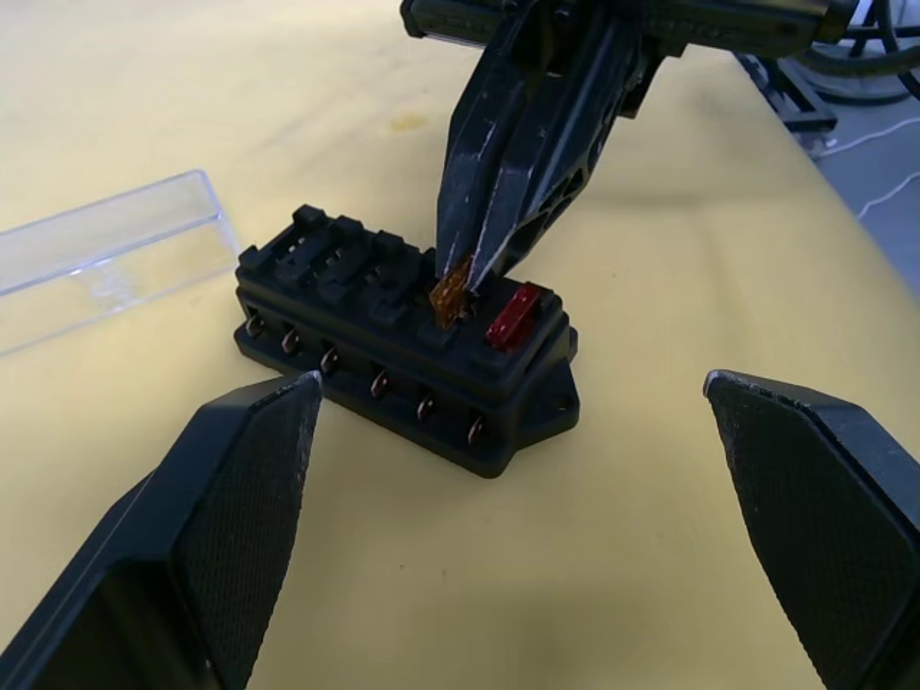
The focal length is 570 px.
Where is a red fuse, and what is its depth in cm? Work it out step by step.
Location: (509, 331)
Opposite edges: (496, 348), (539, 291)
Size in the image = √((539 - 496)² + (348 - 291)²) = 71 px
True size ≈ 1.7 cm
Distance from the camera = focal length × true size / size in the image = 570 × 1.7 / 71 = 13.6 cm
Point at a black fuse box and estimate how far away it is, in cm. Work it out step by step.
Location: (334, 293)
Opposite edges: (238, 283), (578, 406)
Size in the image = √((578 - 238)² + (406 - 283)²) = 362 px
True size ≈ 10.2 cm
Distance from the camera = focal length × true size / size in the image = 570 × 10.2 / 362 = 16.1 cm
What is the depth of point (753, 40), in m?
0.129
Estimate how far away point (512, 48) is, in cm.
12.9
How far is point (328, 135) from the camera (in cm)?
26.2
